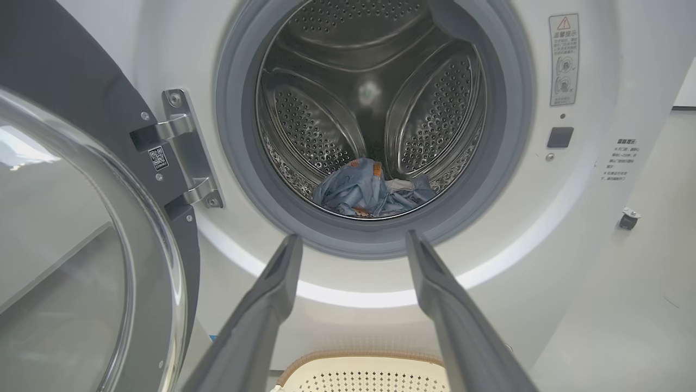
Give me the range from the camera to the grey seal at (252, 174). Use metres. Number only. 0.310
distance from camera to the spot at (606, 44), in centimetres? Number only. 22.3
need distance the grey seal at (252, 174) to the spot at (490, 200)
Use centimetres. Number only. 28.9
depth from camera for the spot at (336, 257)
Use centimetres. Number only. 39.1
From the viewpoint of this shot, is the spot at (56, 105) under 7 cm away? No
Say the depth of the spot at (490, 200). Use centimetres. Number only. 32.6
